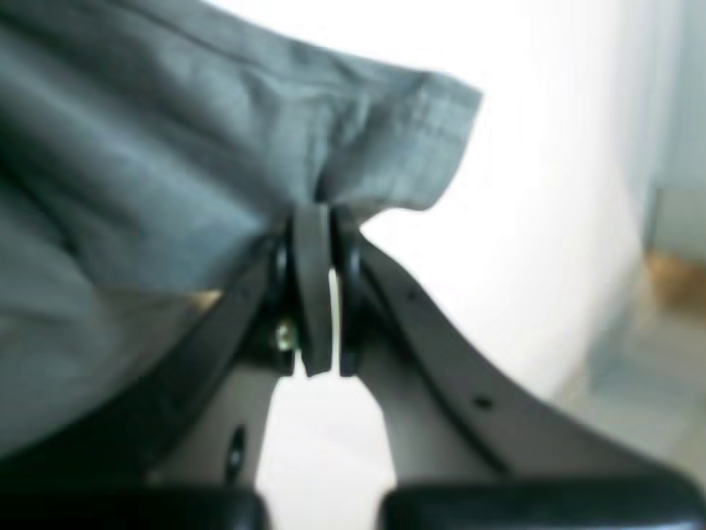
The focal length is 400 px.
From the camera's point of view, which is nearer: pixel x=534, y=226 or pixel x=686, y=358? pixel x=534, y=226
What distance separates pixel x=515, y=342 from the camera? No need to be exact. 423 millimetres
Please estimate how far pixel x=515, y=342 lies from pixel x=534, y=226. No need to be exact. 123 millimetres
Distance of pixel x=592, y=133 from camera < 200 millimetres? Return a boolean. false
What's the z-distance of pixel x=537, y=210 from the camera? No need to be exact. 371 millimetres
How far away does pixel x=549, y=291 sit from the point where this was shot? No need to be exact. 437 millimetres
